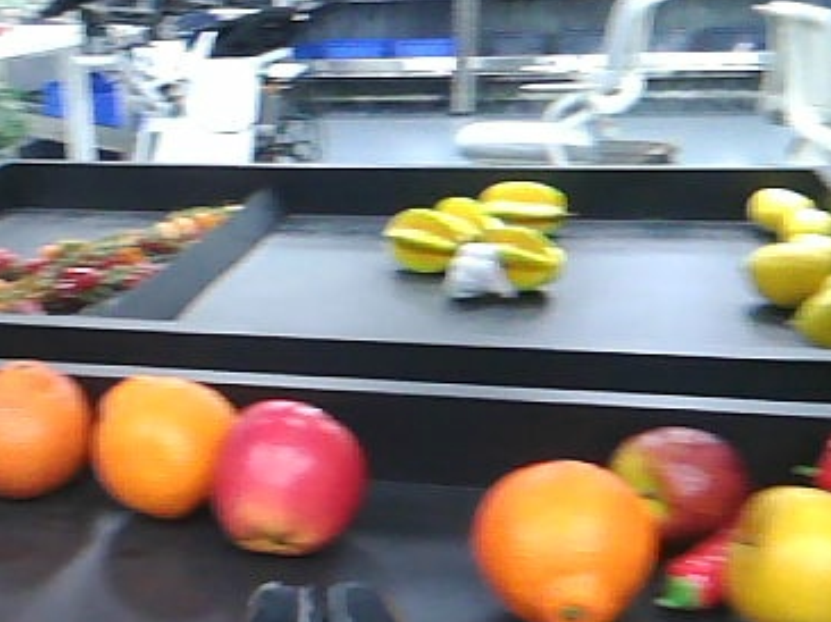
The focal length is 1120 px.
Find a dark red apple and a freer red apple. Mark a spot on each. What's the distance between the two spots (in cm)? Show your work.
Dark red apple: at (289, 482), depth ≈ 66.1 cm
Freer red apple: at (693, 480), depth ≈ 66.3 cm
Difference across the image ≈ 23.8 cm
Depth difference = 66.3 - 66.1 = 0.2 cm
Total distance = √(difference across the image² + depth difference²) = √(23.8² + 0.2²) = 23.8 cm
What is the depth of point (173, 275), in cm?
118.9
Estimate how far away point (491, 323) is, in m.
1.10
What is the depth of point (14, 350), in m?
0.95
